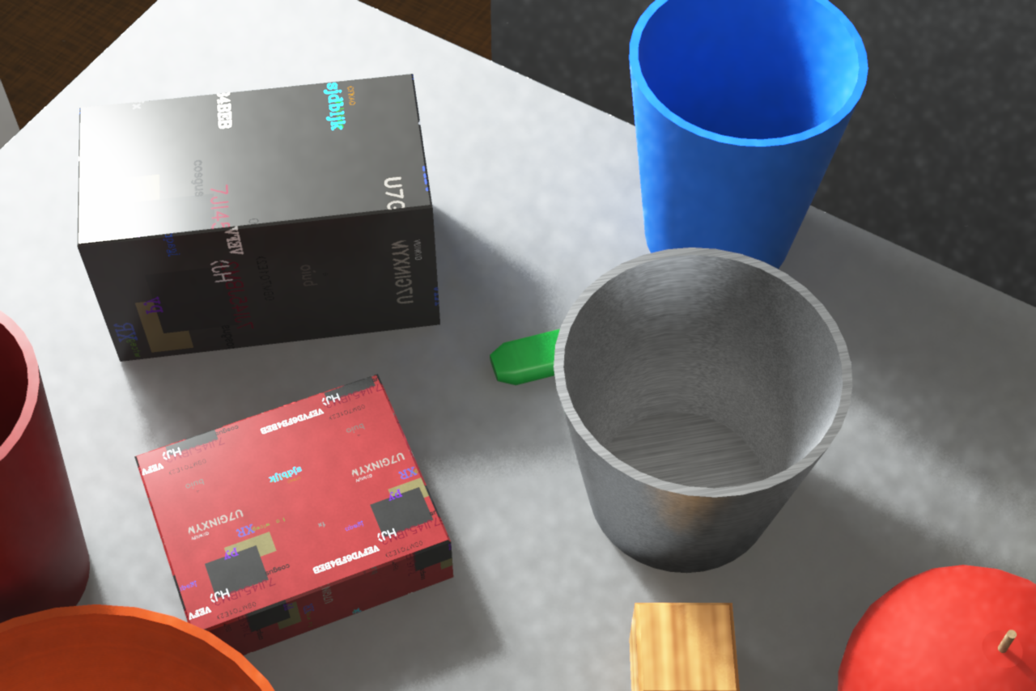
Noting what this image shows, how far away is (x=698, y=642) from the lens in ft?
1.60

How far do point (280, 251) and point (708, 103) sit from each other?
0.571ft

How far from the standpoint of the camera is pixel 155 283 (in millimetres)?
545

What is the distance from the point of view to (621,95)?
1.02 metres

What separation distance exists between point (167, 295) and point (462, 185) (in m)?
0.14

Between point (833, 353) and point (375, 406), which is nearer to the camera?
point (833, 353)

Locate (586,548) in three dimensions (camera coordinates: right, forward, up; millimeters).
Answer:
(23, 539, -69)

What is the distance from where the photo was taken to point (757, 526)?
50.4cm

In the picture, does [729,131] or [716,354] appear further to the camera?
[729,131]

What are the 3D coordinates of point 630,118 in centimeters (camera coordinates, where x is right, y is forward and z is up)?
(7.4, 103.3, 14.9)

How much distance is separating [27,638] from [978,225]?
63.7 centimetres

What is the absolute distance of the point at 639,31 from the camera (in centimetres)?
54.1

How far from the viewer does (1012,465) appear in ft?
1.83

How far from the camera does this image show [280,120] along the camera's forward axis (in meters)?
0.55

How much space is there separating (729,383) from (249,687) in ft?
0.63

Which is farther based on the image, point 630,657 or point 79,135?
point 79,135

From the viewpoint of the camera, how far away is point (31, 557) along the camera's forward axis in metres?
0.48
